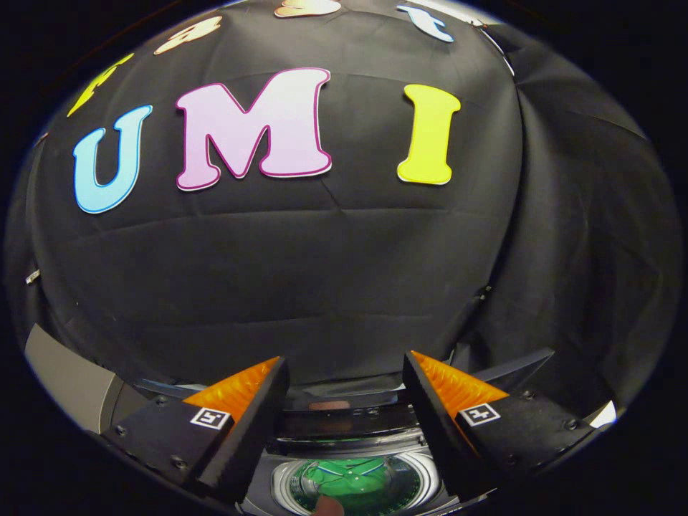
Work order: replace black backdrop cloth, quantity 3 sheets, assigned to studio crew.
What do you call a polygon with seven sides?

A heptagon

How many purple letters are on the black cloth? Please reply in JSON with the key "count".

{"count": 1}

What is the distance between the camera and the spot at (411, 203) in centimeters? Round it.

Around 59 centimetres

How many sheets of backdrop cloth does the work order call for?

The work order calls for 3 sheets.

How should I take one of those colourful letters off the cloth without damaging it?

Hold it by its edges and peel it away slowly so that it doesn't bend or tear.

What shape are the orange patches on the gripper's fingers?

Roughly triangular

Which has the larger distance to the camera, the spot at (313, 287) or the spot at (288, 217)?

The spot at (313, 287)

